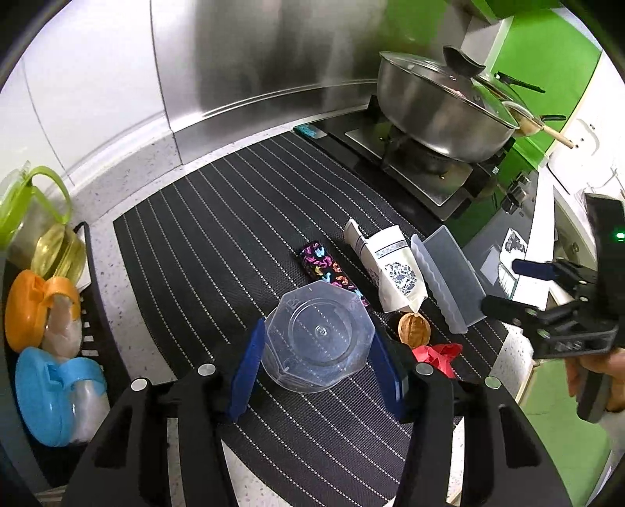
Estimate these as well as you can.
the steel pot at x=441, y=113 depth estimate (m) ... 0.20
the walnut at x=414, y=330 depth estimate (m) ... 0.21
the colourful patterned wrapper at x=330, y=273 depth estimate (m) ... 0.21
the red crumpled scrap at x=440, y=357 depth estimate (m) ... 0.16
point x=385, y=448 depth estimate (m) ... 0.16
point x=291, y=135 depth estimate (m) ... 0.34
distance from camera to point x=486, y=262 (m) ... 0.27
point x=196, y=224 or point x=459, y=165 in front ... point x=196, y=224
